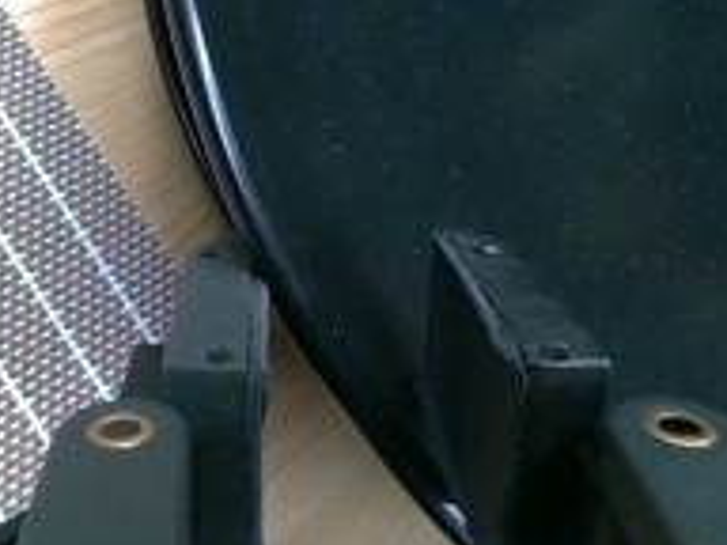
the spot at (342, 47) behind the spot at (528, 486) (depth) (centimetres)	7.4
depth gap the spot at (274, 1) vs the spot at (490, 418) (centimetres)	5.5
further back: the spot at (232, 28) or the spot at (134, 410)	spot at (232, 28)
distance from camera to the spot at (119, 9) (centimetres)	16.4
